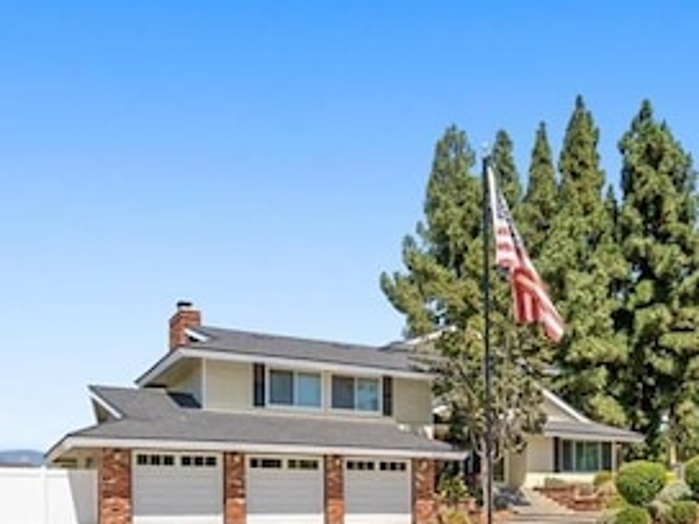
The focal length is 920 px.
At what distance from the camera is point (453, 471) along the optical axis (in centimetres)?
3292

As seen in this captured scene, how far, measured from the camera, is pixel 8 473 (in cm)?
2559

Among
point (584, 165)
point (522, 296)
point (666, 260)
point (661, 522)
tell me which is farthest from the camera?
point (584, 165)

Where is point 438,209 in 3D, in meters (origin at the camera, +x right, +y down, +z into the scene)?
(4.31, -2.47, 43.98)

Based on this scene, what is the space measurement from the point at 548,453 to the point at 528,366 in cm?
537

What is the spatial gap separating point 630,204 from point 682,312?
18.0 ft

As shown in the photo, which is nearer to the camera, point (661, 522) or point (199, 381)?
point (661, 522)

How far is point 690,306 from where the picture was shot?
38047 millimetres

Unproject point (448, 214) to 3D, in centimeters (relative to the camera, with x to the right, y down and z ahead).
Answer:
(469, -218, 4285)

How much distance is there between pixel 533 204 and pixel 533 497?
673 inches

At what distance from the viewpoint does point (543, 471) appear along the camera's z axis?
34.8 m

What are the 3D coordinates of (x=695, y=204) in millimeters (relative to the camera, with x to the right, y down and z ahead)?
(15307, -2601, 39408)

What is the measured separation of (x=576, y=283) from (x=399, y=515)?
14175mm

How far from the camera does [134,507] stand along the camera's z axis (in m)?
25.1

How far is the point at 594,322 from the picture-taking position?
124ft

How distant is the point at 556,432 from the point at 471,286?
671 centimetres

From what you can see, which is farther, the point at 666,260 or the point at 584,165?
the point at 584,165

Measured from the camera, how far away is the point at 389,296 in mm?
43643

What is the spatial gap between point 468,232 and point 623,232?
23.0 ft

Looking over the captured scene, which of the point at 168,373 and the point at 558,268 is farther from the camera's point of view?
the point at 558,268

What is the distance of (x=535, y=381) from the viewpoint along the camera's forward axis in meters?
31.2

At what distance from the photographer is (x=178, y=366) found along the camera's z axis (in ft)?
103

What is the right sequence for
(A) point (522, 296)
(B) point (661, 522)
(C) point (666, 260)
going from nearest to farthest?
(A) point (522, 296)
(B) point (661, 522)
(C) point (666, 260)
